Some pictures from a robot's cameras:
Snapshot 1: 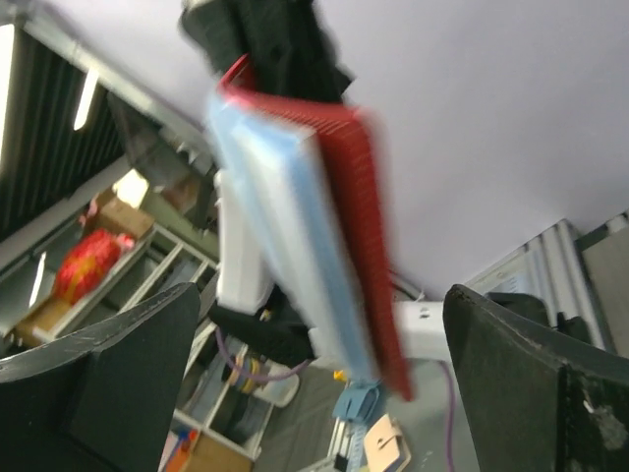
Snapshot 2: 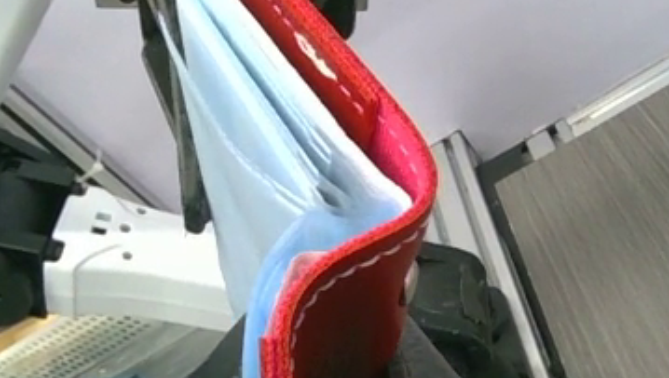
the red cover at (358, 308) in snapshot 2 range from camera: 107 mm.
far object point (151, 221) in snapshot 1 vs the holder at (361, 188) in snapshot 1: Point (151, 221) in snapshot 1.
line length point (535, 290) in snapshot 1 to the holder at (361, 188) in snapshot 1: 635 mm.
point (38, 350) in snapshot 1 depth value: 89 mm.
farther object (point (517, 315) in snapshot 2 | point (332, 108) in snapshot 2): Point (517, 315) in snapshot 2.
